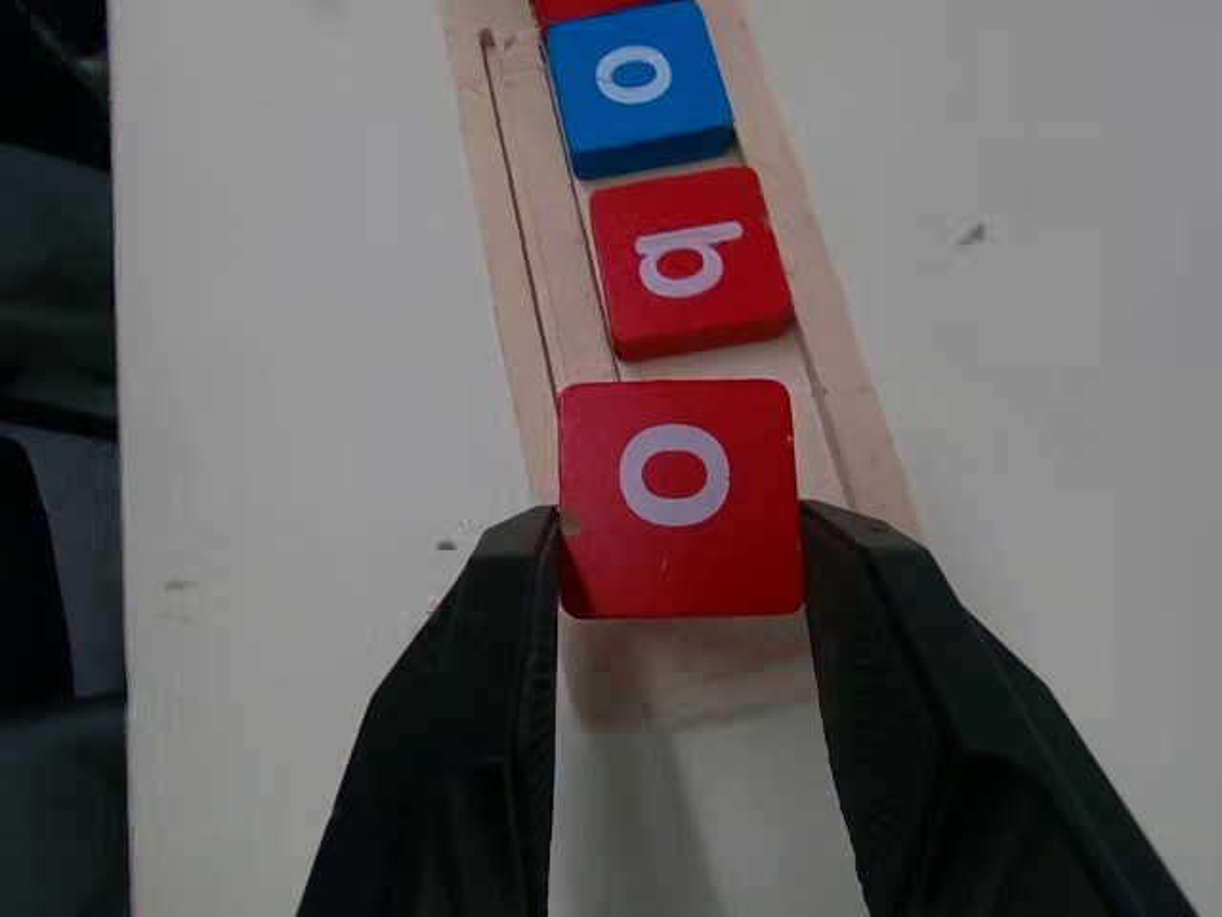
<question>Tell me if the red tile at (x=676, y=469) is wider than 0.016m.</question>
<answer>Yes.</answer>
<question>What's the depth of the red tile at (x=676, y=469) in this frame? I need it in meters. Number only.</question>
<answer>0.098</answer>
